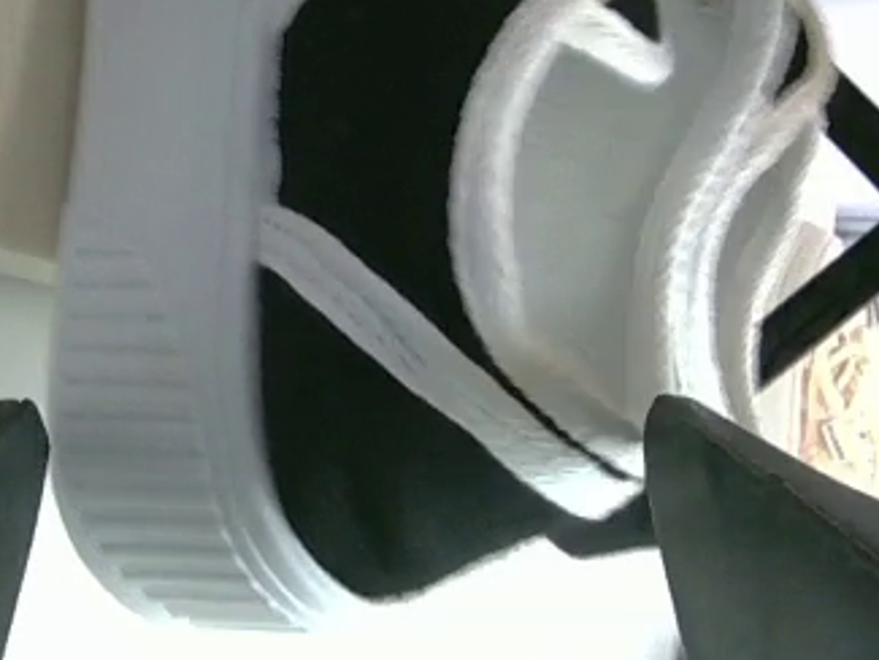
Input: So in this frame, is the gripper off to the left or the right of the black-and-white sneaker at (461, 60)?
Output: Left
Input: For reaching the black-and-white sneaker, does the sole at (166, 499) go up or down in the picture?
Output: Up
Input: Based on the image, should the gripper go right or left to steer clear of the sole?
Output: Right
